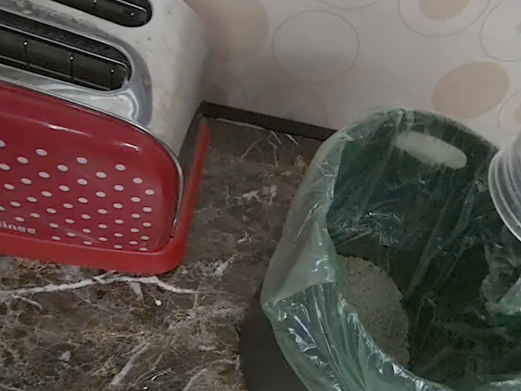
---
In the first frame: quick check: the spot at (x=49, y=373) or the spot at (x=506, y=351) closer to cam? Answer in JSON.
{"result": "spot at (x=506, y=351)"}

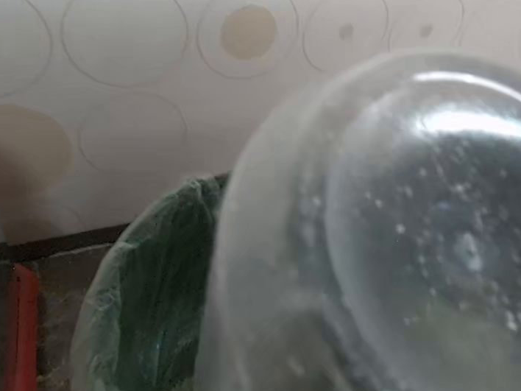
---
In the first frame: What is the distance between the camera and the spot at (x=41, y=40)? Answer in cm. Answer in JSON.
{"result_cm": 37.4}

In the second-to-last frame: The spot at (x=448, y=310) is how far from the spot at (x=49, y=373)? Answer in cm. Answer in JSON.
{"result_cm": 34.6}

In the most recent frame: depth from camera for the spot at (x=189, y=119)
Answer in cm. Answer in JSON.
{"result_cm": 56.3}

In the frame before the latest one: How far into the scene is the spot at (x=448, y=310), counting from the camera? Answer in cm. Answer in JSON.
{"result_cm": 43.6}

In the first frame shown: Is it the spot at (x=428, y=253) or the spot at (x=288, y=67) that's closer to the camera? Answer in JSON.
{"result": "spot at (x=428, y=253)"}

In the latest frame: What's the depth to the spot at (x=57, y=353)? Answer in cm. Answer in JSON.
{"result_cm": 50.1}

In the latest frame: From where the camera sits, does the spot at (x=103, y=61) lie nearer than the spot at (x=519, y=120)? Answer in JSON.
{"result": false}

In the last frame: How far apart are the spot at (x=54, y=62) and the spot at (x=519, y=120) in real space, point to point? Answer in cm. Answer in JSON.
{"result_cm": 46.6}

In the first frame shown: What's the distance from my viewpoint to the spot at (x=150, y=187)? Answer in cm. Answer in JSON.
{"result_cm": 39.3}

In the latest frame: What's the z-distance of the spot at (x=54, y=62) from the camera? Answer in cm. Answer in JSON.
{"result_cm": 47.4}

